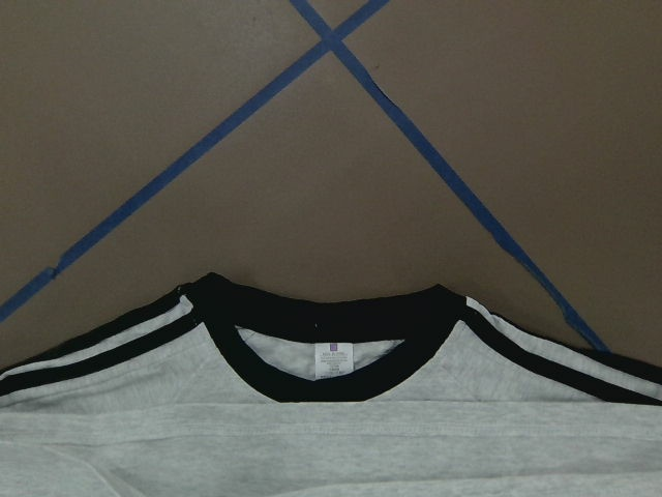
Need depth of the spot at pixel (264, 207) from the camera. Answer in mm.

From the viewpoint of this photo, the spot at pixel (264, 207) is 341 millimeters away.

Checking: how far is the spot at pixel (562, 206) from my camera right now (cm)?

Looking through the camera, the spot at pixel (562, 206) is about 32.5 centimeters away.

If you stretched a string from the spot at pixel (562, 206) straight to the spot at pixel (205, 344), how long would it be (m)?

A straight line from the spot at pixel (562, 206) to the spot at pixel (205, 344) would be 0.262 meters long.

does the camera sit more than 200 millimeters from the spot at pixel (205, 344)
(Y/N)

Y

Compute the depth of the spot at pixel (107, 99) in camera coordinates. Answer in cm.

The spot at pixel (107, 99) lies at roughly 35.8 centimeters from the camera.

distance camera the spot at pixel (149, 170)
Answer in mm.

The spot at pixel (149, 170) lies at roughly 350 millimeters from the camera.

